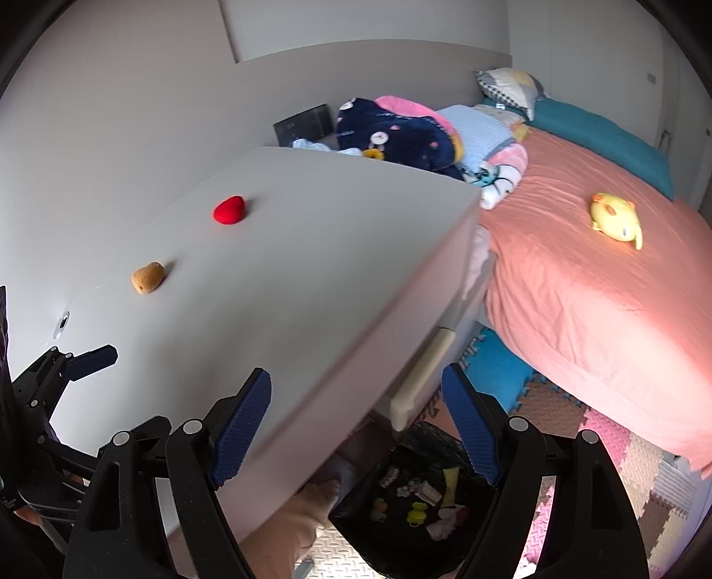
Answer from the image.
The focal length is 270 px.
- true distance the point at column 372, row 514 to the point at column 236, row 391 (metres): 0.718
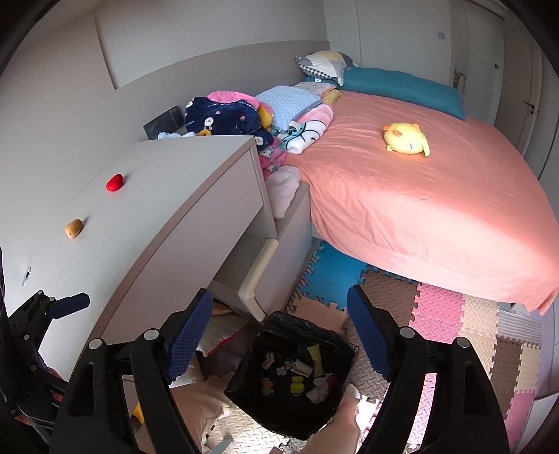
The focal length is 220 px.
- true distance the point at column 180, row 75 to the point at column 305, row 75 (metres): 1.307
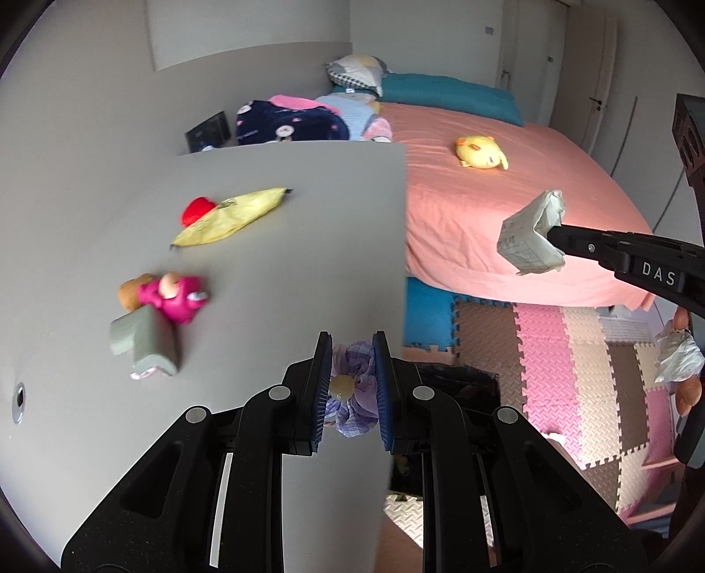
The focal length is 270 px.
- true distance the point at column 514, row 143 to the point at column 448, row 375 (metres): 1.299
